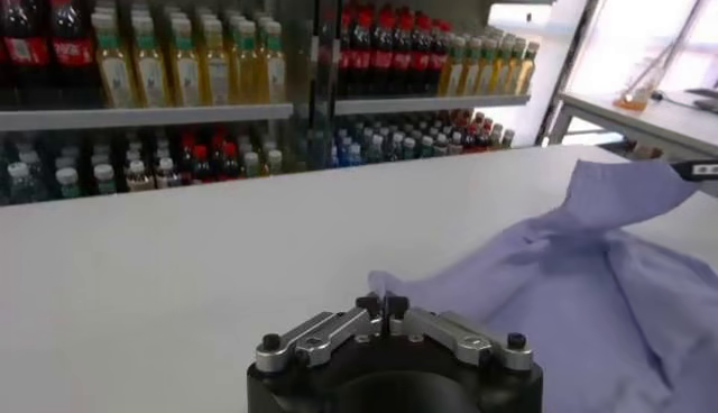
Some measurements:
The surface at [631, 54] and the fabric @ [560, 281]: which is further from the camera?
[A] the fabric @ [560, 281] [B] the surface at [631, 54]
B
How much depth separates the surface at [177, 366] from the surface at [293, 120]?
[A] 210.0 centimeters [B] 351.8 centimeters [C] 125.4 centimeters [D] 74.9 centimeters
D
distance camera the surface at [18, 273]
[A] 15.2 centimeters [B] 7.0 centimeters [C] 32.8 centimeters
C
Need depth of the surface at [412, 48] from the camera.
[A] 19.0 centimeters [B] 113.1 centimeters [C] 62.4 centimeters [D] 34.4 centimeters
B
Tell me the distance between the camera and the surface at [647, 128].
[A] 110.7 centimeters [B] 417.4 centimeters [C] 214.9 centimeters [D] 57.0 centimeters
A
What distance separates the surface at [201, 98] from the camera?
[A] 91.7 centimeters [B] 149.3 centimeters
A
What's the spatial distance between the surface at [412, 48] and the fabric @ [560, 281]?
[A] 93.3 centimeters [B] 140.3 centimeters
A
